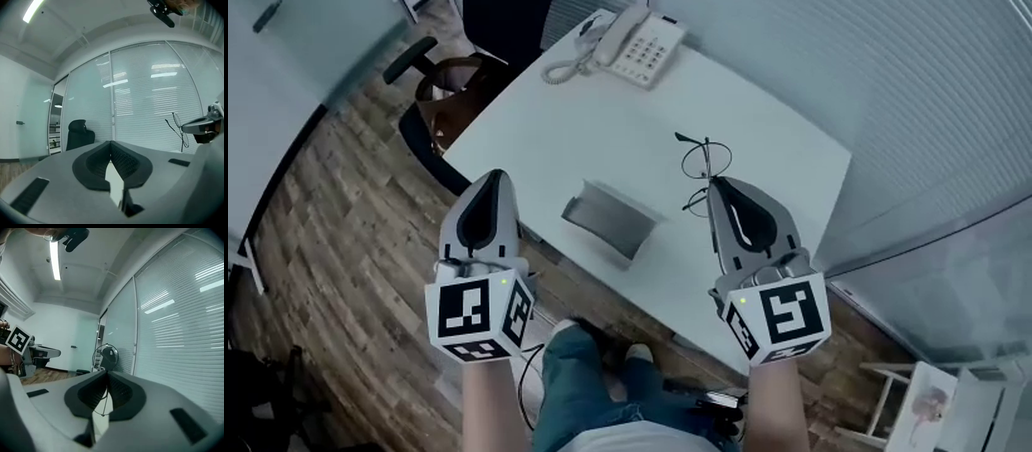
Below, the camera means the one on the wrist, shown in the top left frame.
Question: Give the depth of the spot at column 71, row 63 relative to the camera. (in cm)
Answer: 151.9 centimeters

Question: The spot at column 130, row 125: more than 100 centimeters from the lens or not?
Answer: no

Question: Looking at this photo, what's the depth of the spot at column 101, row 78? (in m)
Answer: 0.960 meters

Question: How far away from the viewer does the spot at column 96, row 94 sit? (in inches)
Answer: 36.6 inches

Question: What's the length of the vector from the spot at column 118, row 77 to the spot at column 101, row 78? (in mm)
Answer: 279 millimeters

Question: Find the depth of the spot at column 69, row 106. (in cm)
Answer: 112.7 centimeters

